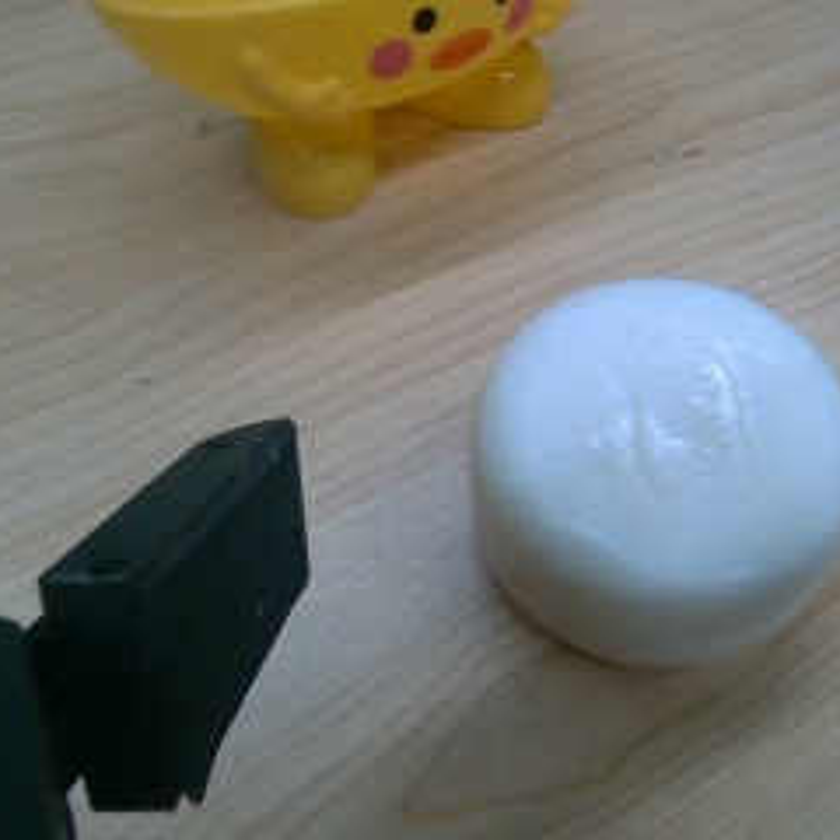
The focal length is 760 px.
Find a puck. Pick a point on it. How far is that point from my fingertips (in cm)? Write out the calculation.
Where the fingertips would meet: pixel (593, 471), depth ≈ 11.4 cm
Puck: pixel (670, 467), depth ≈ 11.6 cm
Ahead = object depth - fingertip depth = 11.6 - 11.4 = 0.2 cm
Right of the fingertips ≈ 1.2 cm
Down from the fingertips ≈ 0.0 cm
Distance = sqrt(ahead^2 + right^2 + down^2) = sqrt(0.2^2 + 1.2^2 + 0.0^2) = 1.2 cm
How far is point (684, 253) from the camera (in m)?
0.193
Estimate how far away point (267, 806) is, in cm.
12.1
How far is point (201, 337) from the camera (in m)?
0.171
